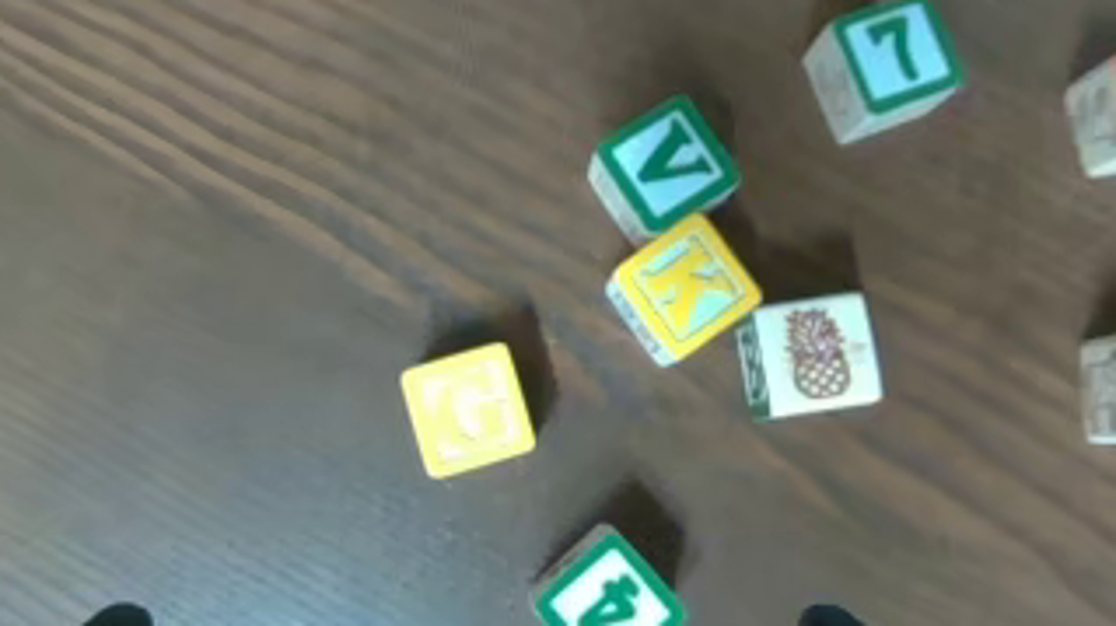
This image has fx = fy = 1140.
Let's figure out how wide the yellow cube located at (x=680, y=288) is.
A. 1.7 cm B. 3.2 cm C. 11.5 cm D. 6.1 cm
B
